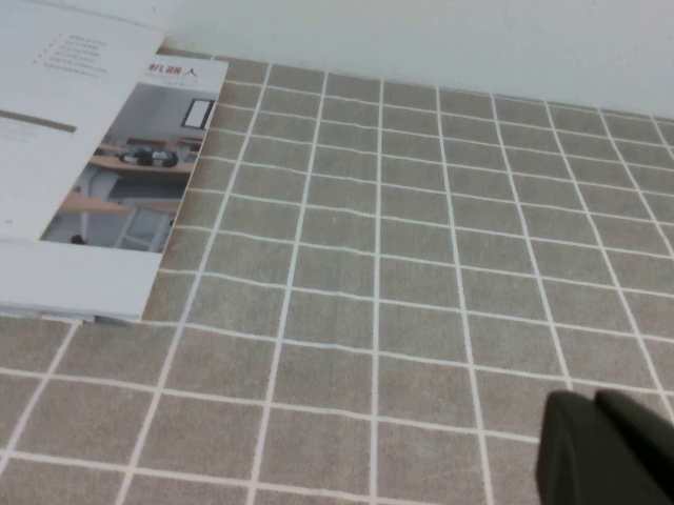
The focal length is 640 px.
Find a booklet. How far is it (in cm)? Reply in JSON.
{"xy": [92, 263], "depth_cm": 33.5}
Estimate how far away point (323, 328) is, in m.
0.337
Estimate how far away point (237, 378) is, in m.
0.305
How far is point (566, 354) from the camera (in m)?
0.350
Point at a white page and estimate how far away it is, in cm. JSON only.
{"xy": [76, 63], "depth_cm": 47.1}
